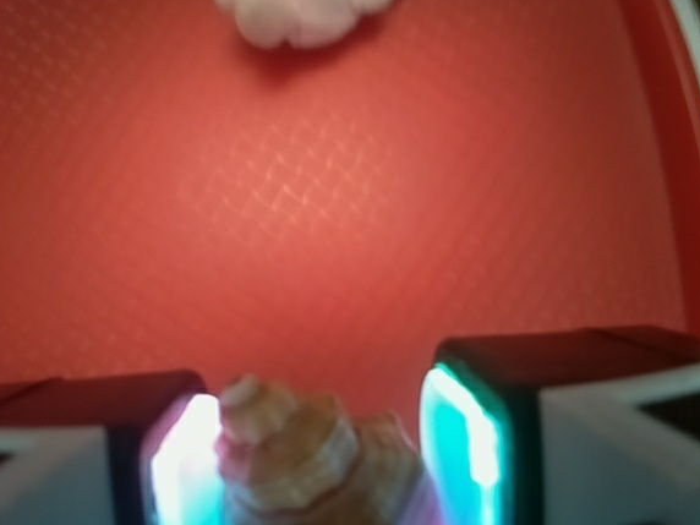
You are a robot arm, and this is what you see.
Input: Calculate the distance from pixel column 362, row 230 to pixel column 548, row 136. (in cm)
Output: Around 8.2 centimeters.
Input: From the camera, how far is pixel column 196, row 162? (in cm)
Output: About 15.1 centimeters.
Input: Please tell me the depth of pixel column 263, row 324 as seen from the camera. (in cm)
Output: About 15.4 centimeters.
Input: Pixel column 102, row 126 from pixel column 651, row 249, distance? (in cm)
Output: Approximately 22.5 centimeters.
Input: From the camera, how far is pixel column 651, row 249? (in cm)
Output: The depth is 16.2 centimeters.
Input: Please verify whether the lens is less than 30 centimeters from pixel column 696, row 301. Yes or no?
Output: yes
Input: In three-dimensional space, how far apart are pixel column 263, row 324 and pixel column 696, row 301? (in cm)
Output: About 17.5 centimeters apart.
